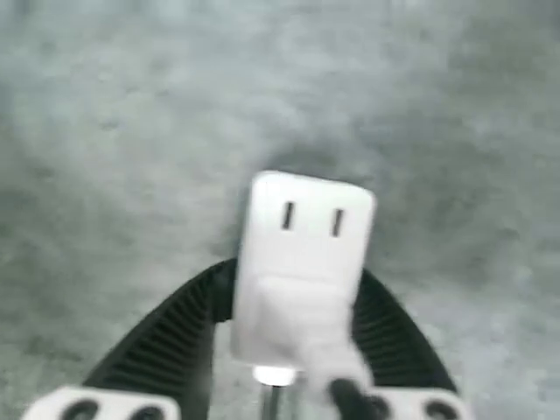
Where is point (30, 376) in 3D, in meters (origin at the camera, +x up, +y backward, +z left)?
(-0.063, -0.146, 0.090)

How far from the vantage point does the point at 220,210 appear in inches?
4.65

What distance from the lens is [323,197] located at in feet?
0.328

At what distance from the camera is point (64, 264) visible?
0.423ft

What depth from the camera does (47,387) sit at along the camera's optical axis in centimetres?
14.7

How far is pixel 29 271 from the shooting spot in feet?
0.428

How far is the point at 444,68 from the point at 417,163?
25mm

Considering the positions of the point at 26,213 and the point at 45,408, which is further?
the point at 26,213

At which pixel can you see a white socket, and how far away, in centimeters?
[302,248], 10.2 centimeters

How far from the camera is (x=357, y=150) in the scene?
0.109 m

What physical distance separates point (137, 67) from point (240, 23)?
0.097 feet

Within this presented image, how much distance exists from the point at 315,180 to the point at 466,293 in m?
0.062

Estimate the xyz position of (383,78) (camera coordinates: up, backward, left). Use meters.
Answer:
(0.033, -0.102, -0.028)

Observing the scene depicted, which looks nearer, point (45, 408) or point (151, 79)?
point (45, 408)

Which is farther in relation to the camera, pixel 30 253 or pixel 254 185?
pixel 30 253

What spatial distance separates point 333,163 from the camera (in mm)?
111

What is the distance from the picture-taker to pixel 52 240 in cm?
12.6

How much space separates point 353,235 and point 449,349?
0.193ft
